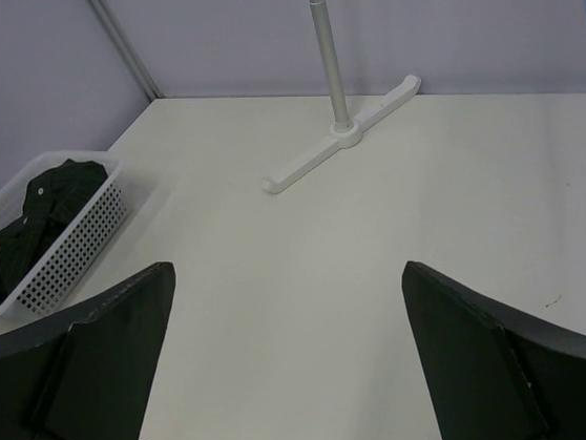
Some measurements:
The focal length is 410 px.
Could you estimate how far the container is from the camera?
64.7 centimeters.
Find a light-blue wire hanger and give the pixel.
Light-blue wire hanger not found.
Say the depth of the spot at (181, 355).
55.9 centimeters.
